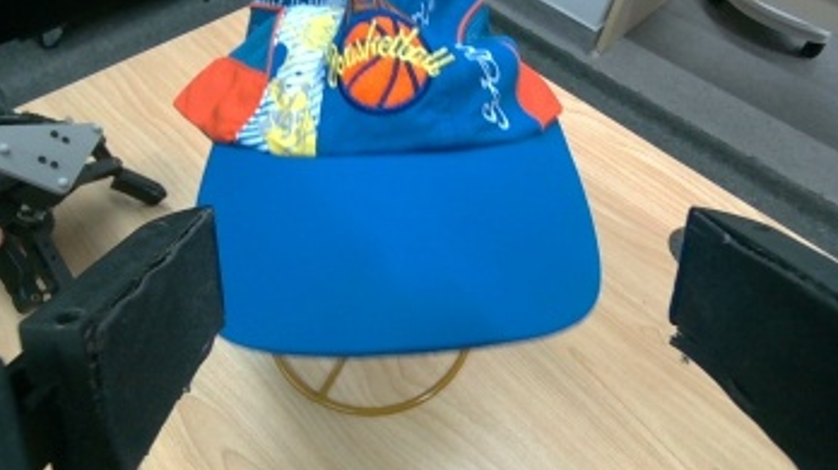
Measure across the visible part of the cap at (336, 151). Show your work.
Physical size ≈ 15.1 cm
Endpoints: (203, 178), (560, 106)
Apparent size = √((560 − 203)² + (178 − 106)²) = 364 px
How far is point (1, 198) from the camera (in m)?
0.332
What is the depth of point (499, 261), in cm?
15.9
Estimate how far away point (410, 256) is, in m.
0.156
